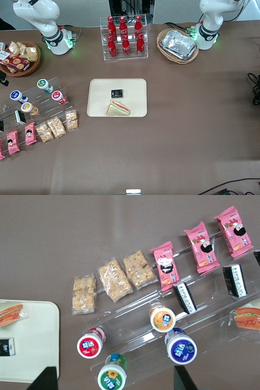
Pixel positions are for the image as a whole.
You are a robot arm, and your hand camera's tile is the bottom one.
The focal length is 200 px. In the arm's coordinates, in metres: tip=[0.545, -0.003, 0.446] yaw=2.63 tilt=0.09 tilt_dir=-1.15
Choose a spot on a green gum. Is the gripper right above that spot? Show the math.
Green gum: pixel (113, 377)
Spot straight below the gripper: (138, 305)
Error right in the image ~ -0.043 m
Error up in the image ~ -0.116 m
Image right, in the arm's axes = (cos(yaw), sin(yaw)) = (cos(2.63), sin(2.63)) = (-0.872, 0.490)
Image up, in the arm's axes = (-sin(yaw), cos(yaw)) = (-0.490, -0.872)
Move = error right * image right + error up * image up = -0.043 * (-0.872, 0.490) + (-0.116) * (-0.490, -0.872) = (0.094, 0.080) m
New position = tip + move = (0.545, -0.003) + (0.094, 0.080) = (0.639, 0.077) m
Distance to move = sqrt(0.094**2 + 0.080**2) = 0.123 m
Lined up (within 0.02 m)? 0.123 >= 0.02, so no
